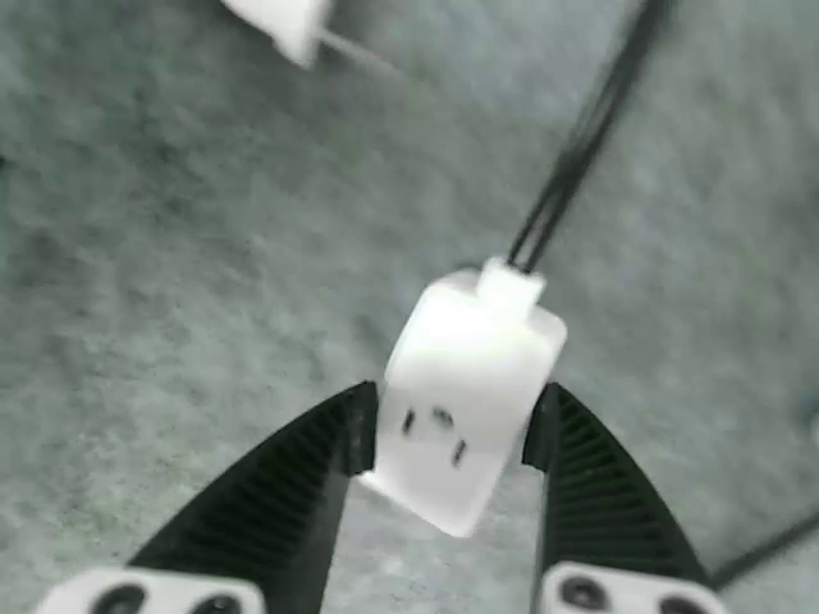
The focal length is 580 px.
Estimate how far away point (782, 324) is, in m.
0.126
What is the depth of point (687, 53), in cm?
10.3
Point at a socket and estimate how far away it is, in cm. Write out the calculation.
Location: (472, 352)
Edge pixels: (392, 353), (527, 420)
Size in pixels = sqrt((527 - 392)^2 + (420 - 353)^2) = 151 px
Physical size ≈ 3.1 cm
Depth = focal length * physical size / size in pixels = 580 * 3.1 / 151 = 11.9 cm
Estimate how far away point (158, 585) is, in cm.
7.0
